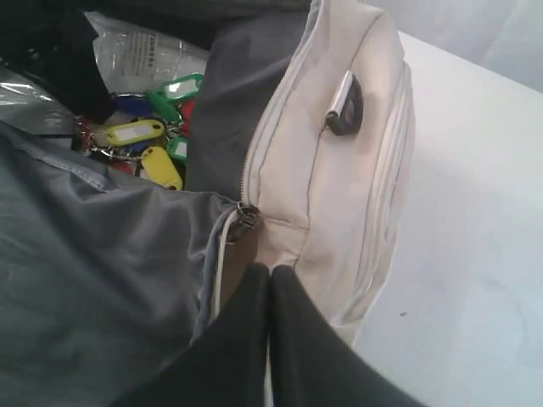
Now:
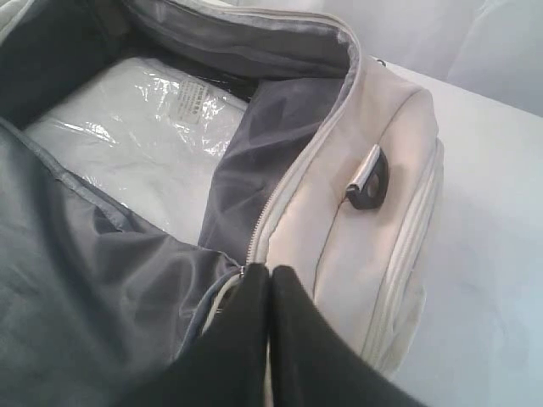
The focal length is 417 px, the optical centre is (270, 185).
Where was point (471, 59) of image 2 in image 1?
[509, 42]
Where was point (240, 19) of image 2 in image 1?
out of view
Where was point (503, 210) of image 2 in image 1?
[532, 204]
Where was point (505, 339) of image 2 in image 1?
[524, 336]
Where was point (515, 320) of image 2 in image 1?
[536, 317]
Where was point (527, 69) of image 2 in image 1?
out of view
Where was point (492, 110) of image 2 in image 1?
[528, 97]
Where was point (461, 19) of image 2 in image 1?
out of view
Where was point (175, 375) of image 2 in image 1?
on the gripper
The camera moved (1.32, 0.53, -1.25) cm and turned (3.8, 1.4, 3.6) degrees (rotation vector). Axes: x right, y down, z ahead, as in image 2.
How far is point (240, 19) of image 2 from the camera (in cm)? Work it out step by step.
In image 1: out of view, so can't triangulate
Depth: about 35.7 cm
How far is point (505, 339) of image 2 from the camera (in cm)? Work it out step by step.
In image 1: (524, 336)
Lens distortion: small
With the camera's turn undone = (524, 336) rotated by (-3.8, -1.4, -3.6) degrees = (526, 349)
Shift in x = 526 - 505 = 21 px
Pixels from centre = 526 - 270 = 256 px
Depth = (focal length * move right - pixels from centre * move ahead) / shift = (417 * 1.32 - 256 * (-1.25)) / 21 = (550.44 - (-320)) / 21 = 870.44 / 21 = 41.4 cm
